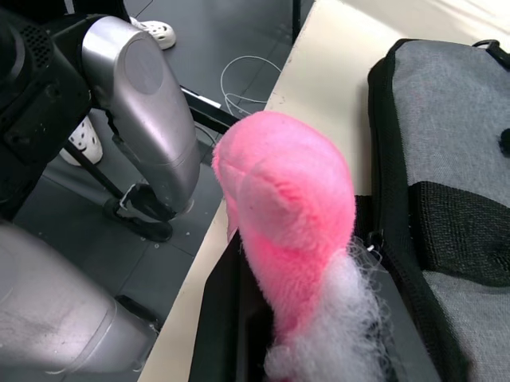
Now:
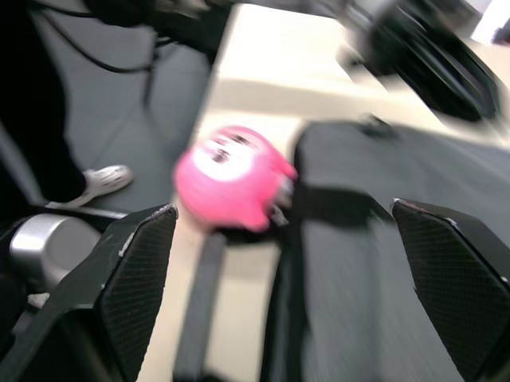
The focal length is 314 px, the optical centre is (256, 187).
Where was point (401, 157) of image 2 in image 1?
out of view
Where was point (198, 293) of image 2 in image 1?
hidden
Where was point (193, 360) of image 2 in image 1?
hidden
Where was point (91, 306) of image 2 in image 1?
on the gripper
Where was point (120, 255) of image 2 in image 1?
on the gripper
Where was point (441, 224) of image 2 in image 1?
on the gripper
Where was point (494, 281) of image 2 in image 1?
on the gripper
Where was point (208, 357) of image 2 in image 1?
hidden
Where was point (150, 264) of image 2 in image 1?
on the gripper
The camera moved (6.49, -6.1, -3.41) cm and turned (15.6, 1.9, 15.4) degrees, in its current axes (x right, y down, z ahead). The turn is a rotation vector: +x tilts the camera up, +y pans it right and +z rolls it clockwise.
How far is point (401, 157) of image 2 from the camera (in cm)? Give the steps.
Match in image 1: out of view, so can't triangulate
Estimated depth ~ 28.1 cm
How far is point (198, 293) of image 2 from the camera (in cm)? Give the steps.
Match in image 1: hidden, so can't triangulate
Estimated depth ~ 21.5 cm
